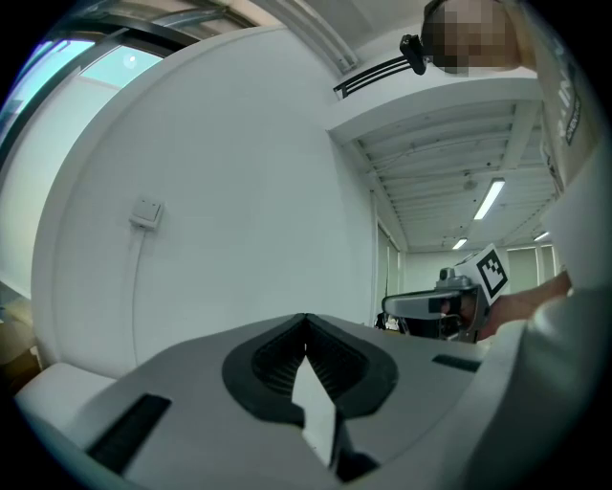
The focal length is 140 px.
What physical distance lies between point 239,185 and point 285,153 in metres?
0.34

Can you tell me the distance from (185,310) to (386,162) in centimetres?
210.9

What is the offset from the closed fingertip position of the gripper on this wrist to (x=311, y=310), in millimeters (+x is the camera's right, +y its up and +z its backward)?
(22, -301, -626)

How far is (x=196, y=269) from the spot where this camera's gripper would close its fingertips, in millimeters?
438

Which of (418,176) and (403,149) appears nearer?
(403,149)

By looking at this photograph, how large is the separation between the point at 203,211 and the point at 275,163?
0.41 meters

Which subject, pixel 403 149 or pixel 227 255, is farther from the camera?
pixel 403 149

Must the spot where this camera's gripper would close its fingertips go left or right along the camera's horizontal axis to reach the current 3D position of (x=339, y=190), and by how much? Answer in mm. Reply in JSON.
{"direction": "right", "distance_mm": 262}

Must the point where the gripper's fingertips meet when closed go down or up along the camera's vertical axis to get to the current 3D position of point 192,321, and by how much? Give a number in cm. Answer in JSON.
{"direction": "down", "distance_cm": 18.3}

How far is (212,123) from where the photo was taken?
407mm

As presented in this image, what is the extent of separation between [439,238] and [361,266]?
357.9cm

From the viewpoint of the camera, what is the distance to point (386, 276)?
2.72 meters

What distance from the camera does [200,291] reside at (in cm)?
38.0

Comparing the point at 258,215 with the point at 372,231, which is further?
the point at 372,231

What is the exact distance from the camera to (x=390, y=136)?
1.14 metres

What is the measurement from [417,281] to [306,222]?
15.363 feet

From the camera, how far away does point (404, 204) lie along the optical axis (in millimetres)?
2177

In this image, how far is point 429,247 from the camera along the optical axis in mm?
3755

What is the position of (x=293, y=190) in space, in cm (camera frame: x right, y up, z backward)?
(-6.5, 27.5, -70.8)

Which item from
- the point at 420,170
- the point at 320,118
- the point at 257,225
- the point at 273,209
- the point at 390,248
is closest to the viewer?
the point at 257,225

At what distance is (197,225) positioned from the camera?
1.280ft

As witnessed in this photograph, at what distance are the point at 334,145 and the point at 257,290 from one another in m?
1.27

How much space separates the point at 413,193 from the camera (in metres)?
1.87

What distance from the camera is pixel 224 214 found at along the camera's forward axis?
0.46 metres

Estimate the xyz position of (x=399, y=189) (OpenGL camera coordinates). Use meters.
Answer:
(1.406, 0.827, -1.875)

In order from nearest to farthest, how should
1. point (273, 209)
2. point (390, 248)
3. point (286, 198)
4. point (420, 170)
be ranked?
point (273, 209), point (286, 198), point (420, 170), point (390, 248)

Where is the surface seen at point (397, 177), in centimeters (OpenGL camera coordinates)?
(123.0, 90.6, -164.7)
